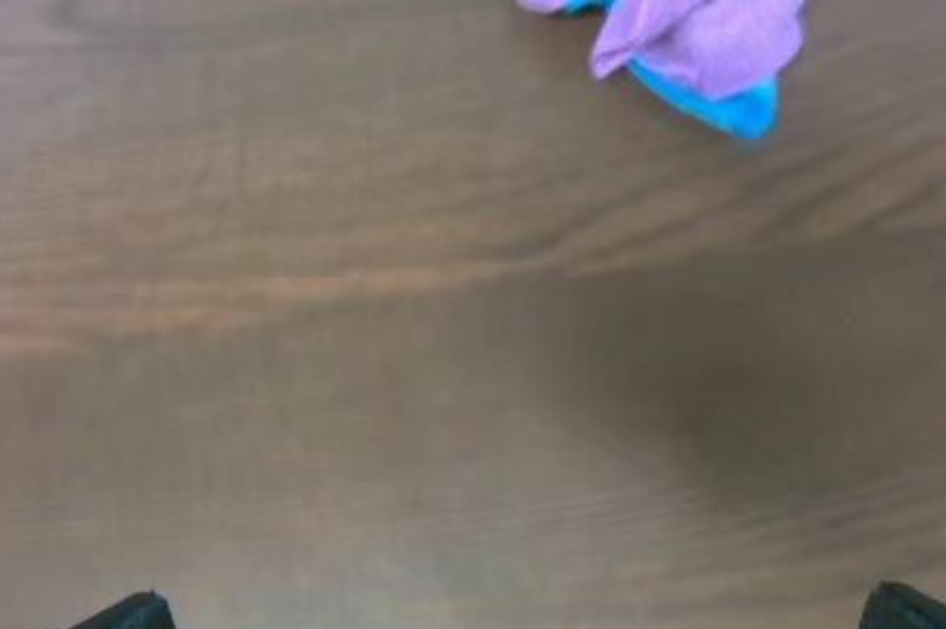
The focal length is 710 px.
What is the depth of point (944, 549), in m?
0.29
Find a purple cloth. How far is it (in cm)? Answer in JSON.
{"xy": [714, 44], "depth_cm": 36.0}
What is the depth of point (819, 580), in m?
0.29
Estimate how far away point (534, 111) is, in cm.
38.3
